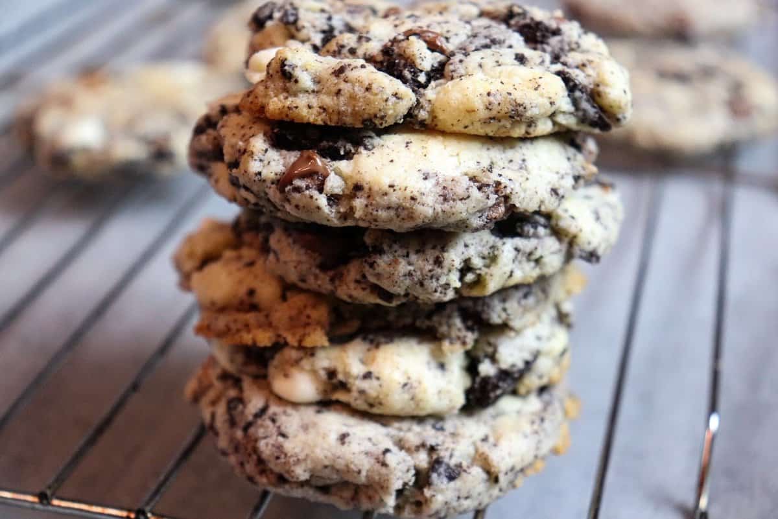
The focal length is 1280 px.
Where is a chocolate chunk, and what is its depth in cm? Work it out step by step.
Location: (322, 139)
Edges: (270, 135), (374, 144)
Span in the image = sqrt((374 - 270)^2 + (144 - 135)^2) = 104 px
Actual span ≈ 1.9 cm
Distance from the camera = focal length * actual span / span in the image = 1280 * 1.9 / 104 = 23.4 cm
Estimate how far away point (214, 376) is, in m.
0.269
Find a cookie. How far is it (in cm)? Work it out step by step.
Location: (333, 319)
Edges: (180, 282), (563, 304)
Span in the image = sqrt((563 - 180)^2 + (304 - 282)^2) = 384 px
Actual span ≈ 7.5 cm
Distance from the camera = focal length * actual span / span in the image = 1280 * 7.5 / 384 = 25.0 cm
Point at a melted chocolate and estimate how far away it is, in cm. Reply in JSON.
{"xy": [305, 170], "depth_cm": 22.1}
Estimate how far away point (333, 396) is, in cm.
24.7
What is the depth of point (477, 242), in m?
0.232
